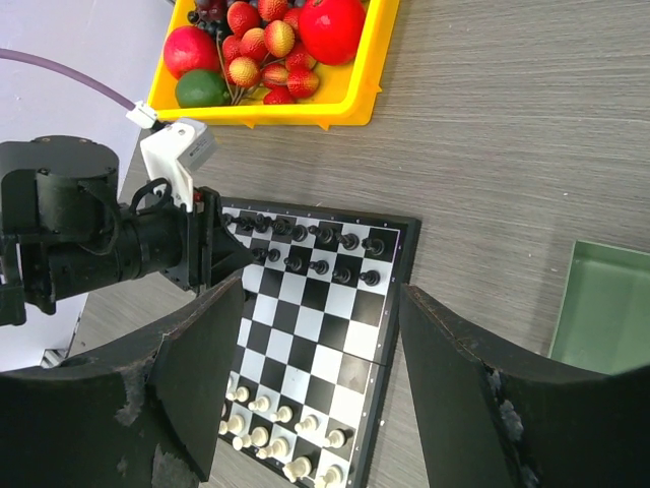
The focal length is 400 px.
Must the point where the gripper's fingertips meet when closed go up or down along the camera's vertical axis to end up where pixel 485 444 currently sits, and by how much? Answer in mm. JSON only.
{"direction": "down", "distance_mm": 18}

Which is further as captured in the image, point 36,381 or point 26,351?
point 26,351

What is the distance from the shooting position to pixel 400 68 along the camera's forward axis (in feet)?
1.421

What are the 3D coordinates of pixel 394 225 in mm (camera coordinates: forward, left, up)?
(385, -66, 18)

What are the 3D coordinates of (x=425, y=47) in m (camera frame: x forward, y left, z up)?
(0.421, -0.105, 0.209)

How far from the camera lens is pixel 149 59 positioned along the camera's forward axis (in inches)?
29.81

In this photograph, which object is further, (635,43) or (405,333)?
(635,43)

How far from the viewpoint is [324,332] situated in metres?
0.405

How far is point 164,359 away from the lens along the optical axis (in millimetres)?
81

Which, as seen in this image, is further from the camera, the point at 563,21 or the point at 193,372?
the point at 563,21

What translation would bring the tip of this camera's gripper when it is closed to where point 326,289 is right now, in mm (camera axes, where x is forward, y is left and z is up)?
(264, -3, -29)

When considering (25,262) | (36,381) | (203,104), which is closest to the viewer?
(36,381)

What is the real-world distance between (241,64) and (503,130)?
0.306 meters

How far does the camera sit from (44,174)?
244mm

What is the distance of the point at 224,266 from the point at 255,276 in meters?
0.063

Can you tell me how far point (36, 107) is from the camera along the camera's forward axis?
2.080ft

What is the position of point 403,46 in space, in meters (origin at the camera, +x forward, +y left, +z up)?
(0.436, -0.085, 0.217)

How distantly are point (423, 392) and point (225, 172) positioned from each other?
1.627ft

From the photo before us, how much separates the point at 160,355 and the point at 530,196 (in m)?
0.338

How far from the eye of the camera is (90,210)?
26.9 centimetres

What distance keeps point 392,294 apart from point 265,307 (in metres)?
0.155

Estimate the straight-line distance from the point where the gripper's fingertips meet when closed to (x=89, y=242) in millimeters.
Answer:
220

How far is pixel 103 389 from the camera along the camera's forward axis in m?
0.059

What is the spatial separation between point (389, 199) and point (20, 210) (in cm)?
30.6

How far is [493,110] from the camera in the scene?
0.369 metres

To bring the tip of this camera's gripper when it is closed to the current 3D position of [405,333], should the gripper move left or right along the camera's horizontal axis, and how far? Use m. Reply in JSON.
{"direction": "right", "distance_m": 0.030}

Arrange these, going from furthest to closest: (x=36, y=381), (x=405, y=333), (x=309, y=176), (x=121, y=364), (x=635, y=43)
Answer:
(x=309, y=176) > (x=635, y=43) > (x=405, y=333) > (x=121, y=364) > (x=36, y=381)
